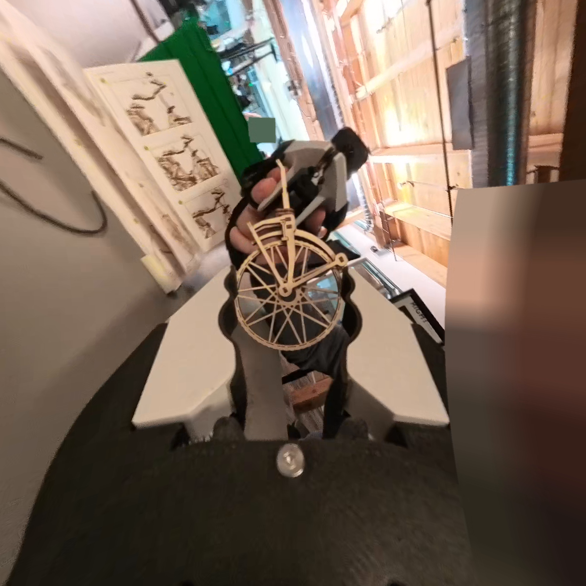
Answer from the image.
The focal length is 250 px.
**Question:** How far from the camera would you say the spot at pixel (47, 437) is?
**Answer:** Approximately 0.079 meters.

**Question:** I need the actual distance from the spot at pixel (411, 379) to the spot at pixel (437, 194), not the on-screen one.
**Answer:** Approximately 5.368 meters.

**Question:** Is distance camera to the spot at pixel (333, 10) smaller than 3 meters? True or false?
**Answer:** False.

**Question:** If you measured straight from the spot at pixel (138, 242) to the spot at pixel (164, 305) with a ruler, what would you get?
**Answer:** Approximately 0.046 meters.

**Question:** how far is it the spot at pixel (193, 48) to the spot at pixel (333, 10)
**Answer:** Approximately 6.253 meters.

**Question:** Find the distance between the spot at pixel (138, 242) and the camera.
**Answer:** Approximately 0.166 meters.

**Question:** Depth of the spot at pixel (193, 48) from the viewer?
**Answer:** Approximately 0.290 meters.

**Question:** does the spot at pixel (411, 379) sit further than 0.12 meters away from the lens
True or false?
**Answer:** False.

